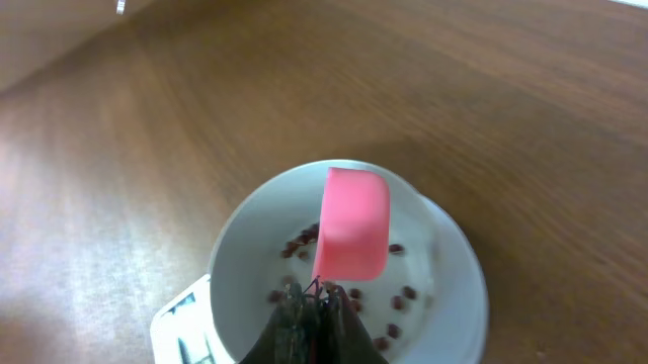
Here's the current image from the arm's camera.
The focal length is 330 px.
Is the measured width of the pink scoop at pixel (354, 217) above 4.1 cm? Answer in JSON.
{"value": false}
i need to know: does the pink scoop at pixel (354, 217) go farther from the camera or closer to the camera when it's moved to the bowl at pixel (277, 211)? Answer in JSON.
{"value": "farther"}
